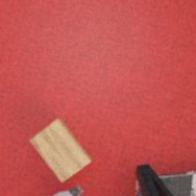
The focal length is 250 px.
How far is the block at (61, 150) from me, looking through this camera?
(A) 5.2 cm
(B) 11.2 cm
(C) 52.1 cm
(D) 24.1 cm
(D)
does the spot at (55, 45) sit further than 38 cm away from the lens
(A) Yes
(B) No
(B)
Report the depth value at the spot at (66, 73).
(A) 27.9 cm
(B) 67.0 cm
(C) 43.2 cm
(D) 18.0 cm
(A)
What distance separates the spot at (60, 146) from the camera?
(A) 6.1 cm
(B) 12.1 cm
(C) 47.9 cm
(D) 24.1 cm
(D)
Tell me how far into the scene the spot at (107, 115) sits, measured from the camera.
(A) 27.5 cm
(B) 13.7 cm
(A)
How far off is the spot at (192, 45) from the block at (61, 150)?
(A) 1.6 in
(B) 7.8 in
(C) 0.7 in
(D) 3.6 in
(B)
